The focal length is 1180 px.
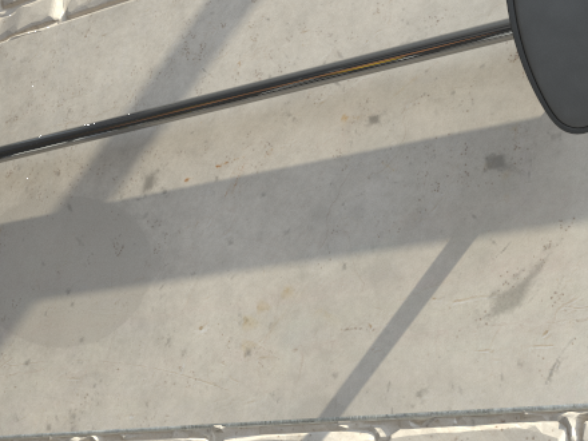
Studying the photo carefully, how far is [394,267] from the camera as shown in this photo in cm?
163

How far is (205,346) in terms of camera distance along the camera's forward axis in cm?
177

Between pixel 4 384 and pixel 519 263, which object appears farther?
pixel 4 384

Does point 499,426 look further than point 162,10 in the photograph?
No

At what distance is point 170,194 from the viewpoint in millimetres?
1914

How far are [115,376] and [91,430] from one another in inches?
3.6

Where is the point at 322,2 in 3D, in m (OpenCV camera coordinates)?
(0.05, -0.34, 1.85)

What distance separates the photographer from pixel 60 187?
2.07 metres

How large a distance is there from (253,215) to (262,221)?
22mm

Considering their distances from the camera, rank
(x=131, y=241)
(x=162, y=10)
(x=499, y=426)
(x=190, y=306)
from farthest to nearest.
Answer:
(x=162, y=10)
(x=131, y=241)
(x=190, y=306)
(x=499, y=426)

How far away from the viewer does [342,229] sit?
1.70 meters

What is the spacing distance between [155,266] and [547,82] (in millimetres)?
783

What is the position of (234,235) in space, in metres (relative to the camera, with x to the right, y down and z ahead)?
(-0.09, 0.02, 1.81)

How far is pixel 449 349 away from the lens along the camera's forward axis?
1.54 metres

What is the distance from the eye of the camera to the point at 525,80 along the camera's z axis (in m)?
1.60

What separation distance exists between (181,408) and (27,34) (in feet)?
2.90

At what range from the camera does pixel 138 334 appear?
1.86 meters

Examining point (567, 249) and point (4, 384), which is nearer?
point (567, 249)

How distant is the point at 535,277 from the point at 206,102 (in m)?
0.62

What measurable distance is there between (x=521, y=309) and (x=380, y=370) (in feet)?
0.70

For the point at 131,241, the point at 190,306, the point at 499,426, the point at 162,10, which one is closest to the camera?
the point at 499,426

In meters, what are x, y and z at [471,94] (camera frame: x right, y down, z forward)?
(0.25, -0.18, 1.64)

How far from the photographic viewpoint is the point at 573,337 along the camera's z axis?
4.75 ft
